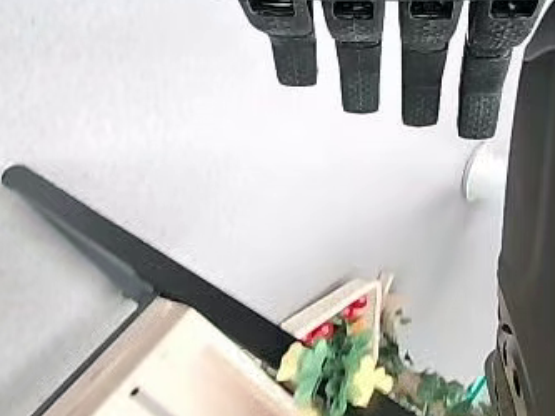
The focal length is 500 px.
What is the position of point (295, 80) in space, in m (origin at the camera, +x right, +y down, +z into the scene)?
(0.006, -0.044, 0.172)

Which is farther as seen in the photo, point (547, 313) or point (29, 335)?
point (29, 335)

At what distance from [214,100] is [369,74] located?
73.3cm

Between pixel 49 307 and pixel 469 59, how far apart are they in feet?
2.60

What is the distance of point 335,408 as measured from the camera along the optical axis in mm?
389

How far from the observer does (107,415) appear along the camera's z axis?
0.39 meters

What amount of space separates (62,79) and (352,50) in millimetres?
633

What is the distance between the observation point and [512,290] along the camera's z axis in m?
0.08

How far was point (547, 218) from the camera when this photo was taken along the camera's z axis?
2.53 inches

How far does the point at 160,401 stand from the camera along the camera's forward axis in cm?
47.4

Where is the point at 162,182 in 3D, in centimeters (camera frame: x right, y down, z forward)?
(-17.9, -4.5, 86.6)

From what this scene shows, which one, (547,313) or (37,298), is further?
(37,298)

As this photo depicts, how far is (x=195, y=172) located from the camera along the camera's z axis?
906 millimetres

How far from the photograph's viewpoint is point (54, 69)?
0.69 m

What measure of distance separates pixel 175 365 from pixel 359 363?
0.457ft

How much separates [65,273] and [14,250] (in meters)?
0.09

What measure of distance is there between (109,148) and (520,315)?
0.76 metres

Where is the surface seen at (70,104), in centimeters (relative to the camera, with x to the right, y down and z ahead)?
(-26.4, -14.0, 71.9)

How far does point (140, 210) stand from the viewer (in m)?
0.86

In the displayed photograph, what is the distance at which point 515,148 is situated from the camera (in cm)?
7.5
